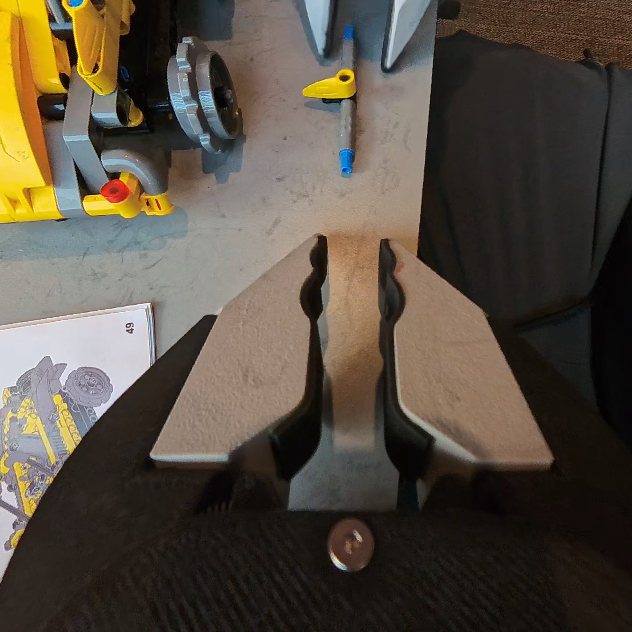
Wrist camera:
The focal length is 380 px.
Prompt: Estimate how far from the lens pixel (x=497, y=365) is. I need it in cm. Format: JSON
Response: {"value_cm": 7.9}

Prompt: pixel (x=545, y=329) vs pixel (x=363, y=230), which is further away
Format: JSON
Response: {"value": "pixel (x=545, y=329)"}

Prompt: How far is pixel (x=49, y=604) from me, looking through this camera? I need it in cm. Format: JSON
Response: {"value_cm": 5.6}

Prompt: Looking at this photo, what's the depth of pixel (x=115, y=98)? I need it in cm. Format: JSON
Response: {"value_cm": 12.6}

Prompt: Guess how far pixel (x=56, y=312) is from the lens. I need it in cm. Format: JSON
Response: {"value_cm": 15.9}

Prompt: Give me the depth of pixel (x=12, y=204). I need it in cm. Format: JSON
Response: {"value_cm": 13.4}

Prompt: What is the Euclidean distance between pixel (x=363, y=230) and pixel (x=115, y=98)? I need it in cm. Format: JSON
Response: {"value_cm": 9.6}

